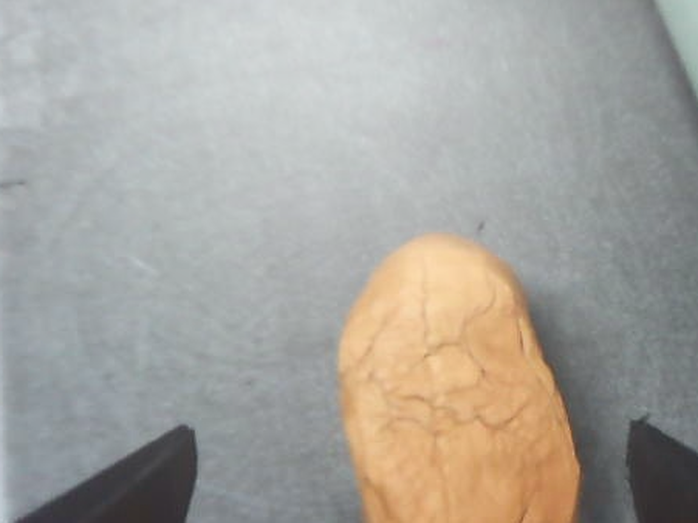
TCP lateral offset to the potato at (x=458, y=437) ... Right by 1cm.
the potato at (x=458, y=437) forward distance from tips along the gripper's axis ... 2cm.
